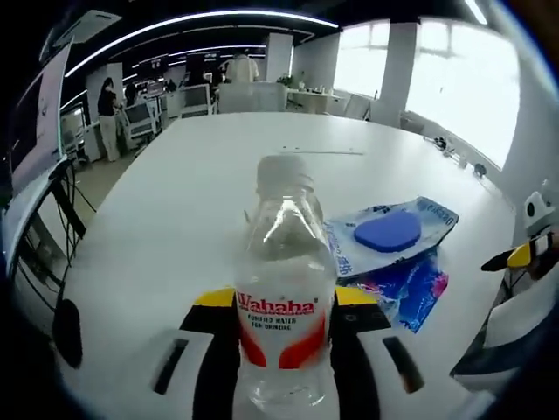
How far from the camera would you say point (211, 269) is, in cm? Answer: Roughly 20.3 centimeters.
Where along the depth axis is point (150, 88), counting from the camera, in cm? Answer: Roughly 210.7 centimeters.
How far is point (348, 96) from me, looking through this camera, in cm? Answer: Roughly 321.1 centimeters.
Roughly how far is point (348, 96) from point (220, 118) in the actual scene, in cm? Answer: Roughly 350.2 centimeters.
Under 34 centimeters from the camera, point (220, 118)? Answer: No.
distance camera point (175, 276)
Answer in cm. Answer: Roughly 18.7 centimeters.
